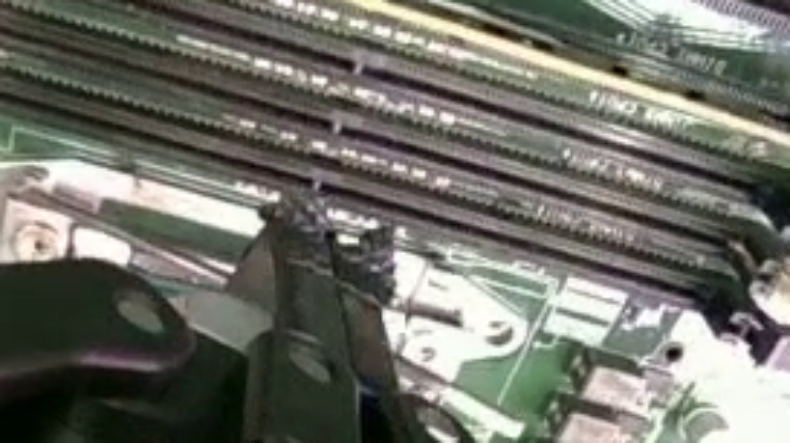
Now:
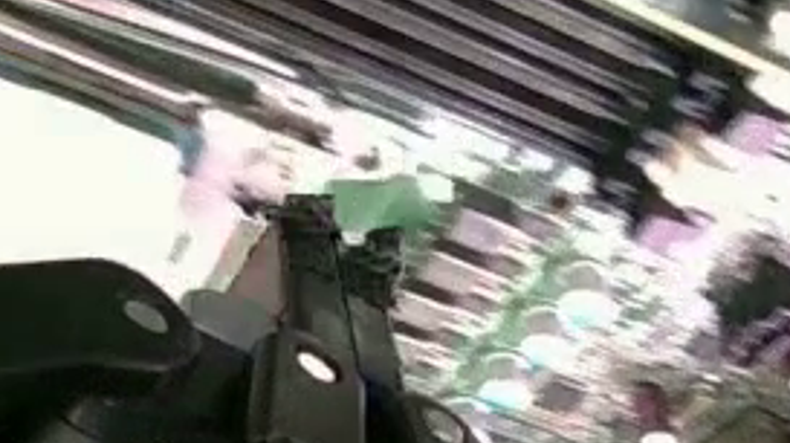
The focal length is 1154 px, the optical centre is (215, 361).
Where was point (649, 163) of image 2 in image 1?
[761, 291]
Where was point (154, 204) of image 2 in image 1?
hidden
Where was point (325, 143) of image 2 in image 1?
[461, 323]
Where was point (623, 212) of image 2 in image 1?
[742, 342]
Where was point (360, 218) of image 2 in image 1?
[495, 390]
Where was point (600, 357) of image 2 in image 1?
out of view
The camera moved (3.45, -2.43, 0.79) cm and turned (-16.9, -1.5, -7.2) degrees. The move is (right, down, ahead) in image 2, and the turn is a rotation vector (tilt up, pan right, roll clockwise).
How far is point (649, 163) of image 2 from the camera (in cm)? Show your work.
Same point in image 1: (761, 291)
Lens distortion: small
With the camera's turn undone = (761, 291) rotated by (16.9, 1.5, 7.2) degrees = (857, 9)
Shift in x = 857 − 649 = 208 px
Pixels from centre = 857 − 215 = 642 px
Depth = (focal length × move right − pixels from centre × move ahead) / shift = (1154 × 3.45 − 642 × 0.79) / 208 = (3981.3 − 507.18) / 208 = 3474.12 / 208 = 16.7 cm
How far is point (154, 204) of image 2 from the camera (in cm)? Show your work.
Same point in image 1: hidden, so can't triangulate
Depth ≈ 19.2 cm
